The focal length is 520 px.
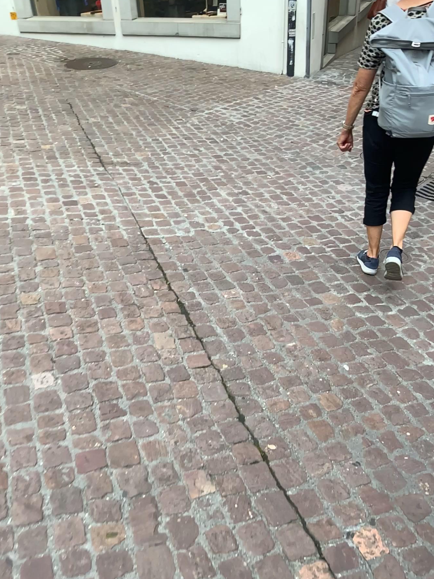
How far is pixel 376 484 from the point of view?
173 centimetres

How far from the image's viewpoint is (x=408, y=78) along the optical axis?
2.17 meters

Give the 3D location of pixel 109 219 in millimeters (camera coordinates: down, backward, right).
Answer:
(-439, -3239, -673)

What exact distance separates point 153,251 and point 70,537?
1753 millimetres

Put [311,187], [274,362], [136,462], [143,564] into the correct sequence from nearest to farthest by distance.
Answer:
[143,564], [136,462], [274,362], [311,187]

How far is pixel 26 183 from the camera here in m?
3.61

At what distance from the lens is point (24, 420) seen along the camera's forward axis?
1.83m

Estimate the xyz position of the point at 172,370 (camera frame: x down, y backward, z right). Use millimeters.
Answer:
(333, -2138, -183)

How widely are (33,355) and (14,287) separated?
0.54m

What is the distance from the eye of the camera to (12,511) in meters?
1.54

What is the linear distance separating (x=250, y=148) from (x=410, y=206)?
210 cm

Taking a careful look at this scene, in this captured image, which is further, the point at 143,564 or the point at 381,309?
the point at 381,309

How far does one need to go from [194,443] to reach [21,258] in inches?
59.9

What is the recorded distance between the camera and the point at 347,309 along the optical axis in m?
2.62

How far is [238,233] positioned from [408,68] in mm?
1387

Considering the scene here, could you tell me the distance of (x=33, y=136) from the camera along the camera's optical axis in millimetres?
4481

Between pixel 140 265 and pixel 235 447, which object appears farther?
pixel 140 265

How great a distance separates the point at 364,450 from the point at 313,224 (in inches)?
73.3

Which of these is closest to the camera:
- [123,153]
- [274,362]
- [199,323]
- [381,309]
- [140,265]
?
[274,362]

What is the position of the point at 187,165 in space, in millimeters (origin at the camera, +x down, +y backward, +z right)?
(-996, -4167, -240)

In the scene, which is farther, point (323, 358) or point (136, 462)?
point (323, 358)

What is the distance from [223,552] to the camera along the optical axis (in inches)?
58.6

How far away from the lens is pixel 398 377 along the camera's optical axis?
7.21 feet
